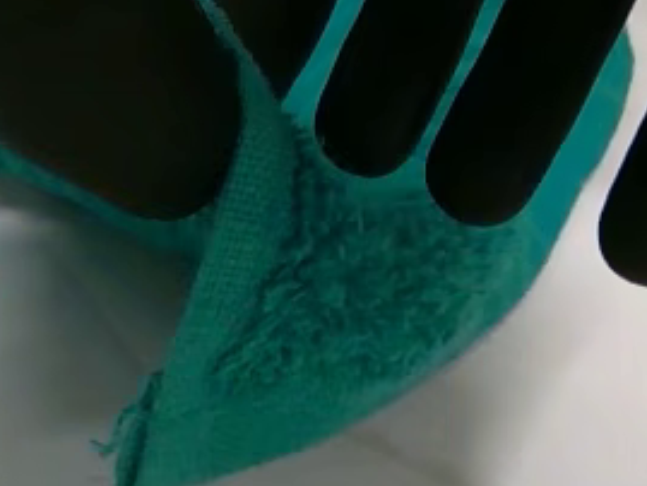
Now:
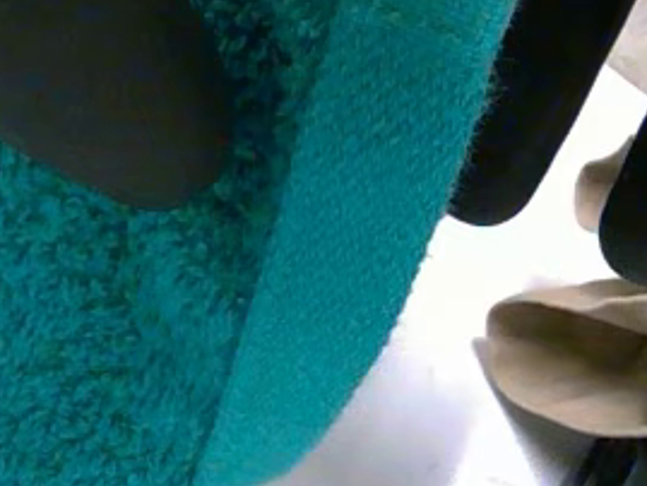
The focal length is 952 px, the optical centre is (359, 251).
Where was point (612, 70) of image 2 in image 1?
out of view
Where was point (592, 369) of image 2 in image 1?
out of view
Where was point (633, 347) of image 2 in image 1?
out of view
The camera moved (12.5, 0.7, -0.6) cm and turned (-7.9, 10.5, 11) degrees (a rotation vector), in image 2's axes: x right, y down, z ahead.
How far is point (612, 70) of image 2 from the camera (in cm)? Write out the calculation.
Same point in image 1: out of view, so can't triangulate
Depth ≈ 59.4 cm
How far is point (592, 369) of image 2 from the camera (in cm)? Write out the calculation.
Same point in image 1: out of view, so can't triangulate
Depth ≈ 28.5 cm
